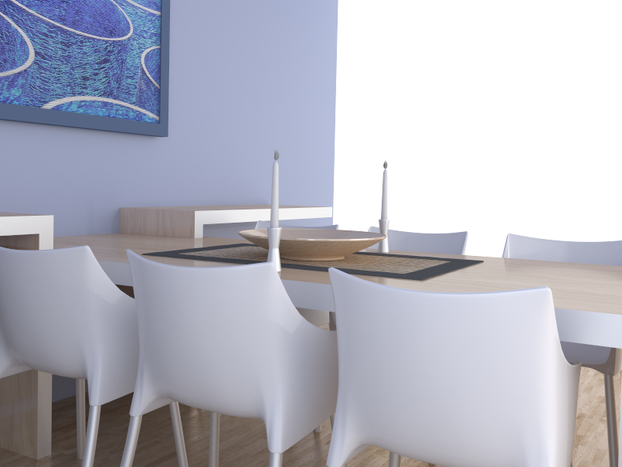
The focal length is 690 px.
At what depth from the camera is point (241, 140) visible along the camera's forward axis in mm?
4078

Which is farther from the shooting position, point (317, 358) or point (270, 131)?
point (270, 131)

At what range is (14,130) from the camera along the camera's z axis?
2.72 metres

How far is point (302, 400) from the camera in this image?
161cm

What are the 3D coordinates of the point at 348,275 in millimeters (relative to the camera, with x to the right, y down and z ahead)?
(75, 84, 1370)

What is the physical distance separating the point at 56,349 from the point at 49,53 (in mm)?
1440

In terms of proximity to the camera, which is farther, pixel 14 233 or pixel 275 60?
pixel 275 60

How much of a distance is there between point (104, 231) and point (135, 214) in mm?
161

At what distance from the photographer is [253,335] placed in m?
1.53

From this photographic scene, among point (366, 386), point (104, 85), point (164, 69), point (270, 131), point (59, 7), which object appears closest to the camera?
point (366, 386)

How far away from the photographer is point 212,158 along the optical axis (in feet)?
12.6

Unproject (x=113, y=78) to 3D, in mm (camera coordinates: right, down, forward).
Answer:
(-897, -705, 3076)

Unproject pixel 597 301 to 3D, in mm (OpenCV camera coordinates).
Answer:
(629, 150, 1527)

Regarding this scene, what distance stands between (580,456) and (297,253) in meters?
1.32

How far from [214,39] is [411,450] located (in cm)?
295

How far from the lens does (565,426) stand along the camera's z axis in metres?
1.35

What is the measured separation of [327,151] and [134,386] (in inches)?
130

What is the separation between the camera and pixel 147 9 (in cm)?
323

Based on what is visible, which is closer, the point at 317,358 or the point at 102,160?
the point at 317,358

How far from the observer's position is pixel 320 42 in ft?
15.9

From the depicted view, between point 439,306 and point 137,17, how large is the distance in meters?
2.48

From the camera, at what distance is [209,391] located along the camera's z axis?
1.60 meters

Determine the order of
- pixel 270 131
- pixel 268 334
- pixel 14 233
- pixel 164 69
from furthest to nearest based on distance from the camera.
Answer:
pixel 270 131
pixel 164 69
pixel 14 233
pixel 268 334
